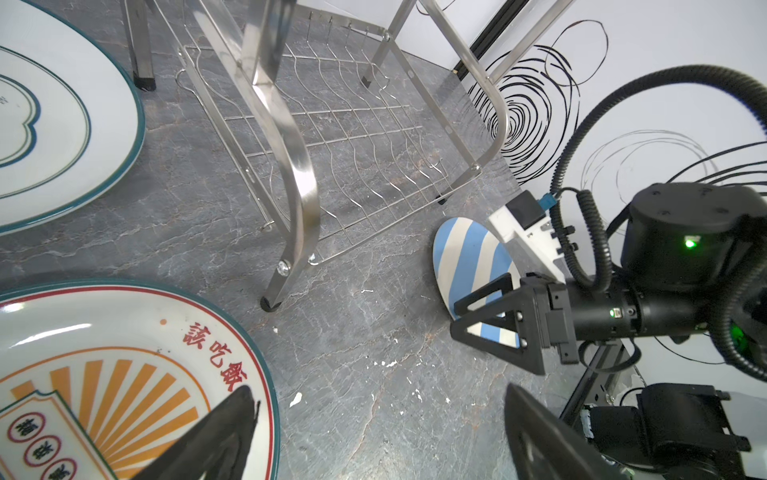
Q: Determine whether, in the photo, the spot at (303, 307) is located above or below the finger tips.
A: above
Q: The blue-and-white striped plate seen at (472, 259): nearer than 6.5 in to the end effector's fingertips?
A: no
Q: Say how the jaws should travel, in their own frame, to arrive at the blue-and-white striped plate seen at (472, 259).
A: 5.8 in to the right, then 4.8 in down, then 12.0 in forward
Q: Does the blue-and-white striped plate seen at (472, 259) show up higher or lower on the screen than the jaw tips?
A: higher
